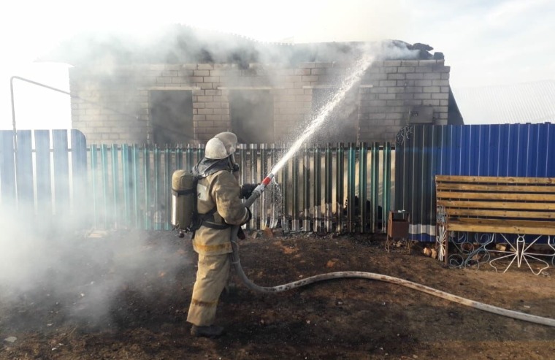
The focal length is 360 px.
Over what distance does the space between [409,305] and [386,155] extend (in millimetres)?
3100

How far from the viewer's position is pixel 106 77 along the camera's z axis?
9961 mm

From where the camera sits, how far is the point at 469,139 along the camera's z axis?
598 centimetres

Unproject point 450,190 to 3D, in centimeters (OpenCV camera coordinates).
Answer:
(276, 16, 574)

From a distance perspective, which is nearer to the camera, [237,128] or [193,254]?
[193,254]

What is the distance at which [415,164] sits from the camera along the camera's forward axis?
20.3 feet

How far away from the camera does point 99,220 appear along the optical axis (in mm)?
7238

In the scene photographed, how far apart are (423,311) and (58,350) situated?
3.65m

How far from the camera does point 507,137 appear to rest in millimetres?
5859

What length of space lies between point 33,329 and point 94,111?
781 cm

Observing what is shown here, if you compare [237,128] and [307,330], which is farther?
[237,128]

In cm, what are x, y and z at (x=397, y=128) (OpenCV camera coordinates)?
(323, -139, 966)

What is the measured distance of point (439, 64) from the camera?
9.45 meters

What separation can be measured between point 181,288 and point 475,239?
469 centimetres

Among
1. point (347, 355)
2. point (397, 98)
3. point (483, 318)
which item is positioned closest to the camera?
point (347, 355)

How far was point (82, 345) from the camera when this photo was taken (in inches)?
131

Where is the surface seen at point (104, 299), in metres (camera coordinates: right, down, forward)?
(-2.09, 1.44, 4.32)

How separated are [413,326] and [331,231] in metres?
3.17

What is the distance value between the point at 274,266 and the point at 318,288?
0.93 meters

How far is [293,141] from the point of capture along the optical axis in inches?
382

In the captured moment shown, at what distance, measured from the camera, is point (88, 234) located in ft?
23.1

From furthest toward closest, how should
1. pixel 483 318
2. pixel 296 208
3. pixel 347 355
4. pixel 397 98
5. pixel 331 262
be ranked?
pixel 397 98 → pixel 296 208 → pixel 331 262 → pixel 483 318 → pixel 347 355

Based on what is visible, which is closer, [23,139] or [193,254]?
[193,254]
